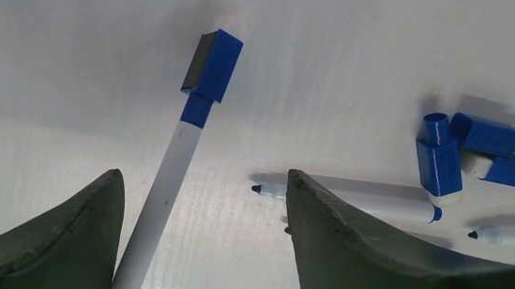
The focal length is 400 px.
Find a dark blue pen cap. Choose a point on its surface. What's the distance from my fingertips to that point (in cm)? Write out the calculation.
Where the fingertips would meet: at (205, 178), depth ≈ 14.9 cm
Dark blue pen cap: at (205, 82), depth ≈ 13.0 cm
Ahead = object depth − fingertip depth = 13.0 − 14.9 = -1.9 cm
Right of the fingertips ≈ 0.0 cm
Down from the fingertips ≈ -3.3 cm
Distance = √(ahead² + right² + down²) = √((-1.9)² + 0.0² + (-3.3)²) = 3.8 cm
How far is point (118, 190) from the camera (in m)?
0.133
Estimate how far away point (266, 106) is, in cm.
16.4
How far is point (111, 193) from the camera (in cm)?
12.3
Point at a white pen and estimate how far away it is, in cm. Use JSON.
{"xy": [387, 207], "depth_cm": 17.9}
